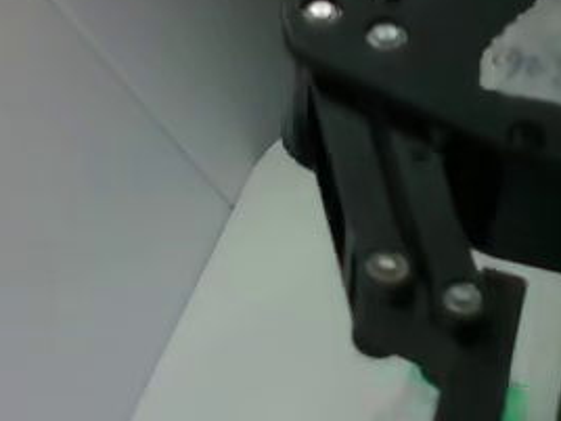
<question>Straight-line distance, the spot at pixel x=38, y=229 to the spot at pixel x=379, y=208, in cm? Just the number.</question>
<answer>49.8</answer>
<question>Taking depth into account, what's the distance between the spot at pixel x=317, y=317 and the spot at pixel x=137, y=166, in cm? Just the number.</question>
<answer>20.8</answer>
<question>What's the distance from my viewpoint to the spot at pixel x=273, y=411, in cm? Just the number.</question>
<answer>53.0</answer>
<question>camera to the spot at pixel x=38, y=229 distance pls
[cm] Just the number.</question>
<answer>65.0</answer>
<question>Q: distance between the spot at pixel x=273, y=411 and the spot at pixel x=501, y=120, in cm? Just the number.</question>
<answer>37.2</answer>
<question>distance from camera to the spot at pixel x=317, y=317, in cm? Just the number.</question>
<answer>57.6</answer>
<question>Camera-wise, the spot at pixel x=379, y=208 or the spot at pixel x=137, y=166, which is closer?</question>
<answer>spot at pixel x=379, y=208</answer>
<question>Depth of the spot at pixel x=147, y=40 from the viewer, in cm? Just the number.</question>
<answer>80.9</answer>
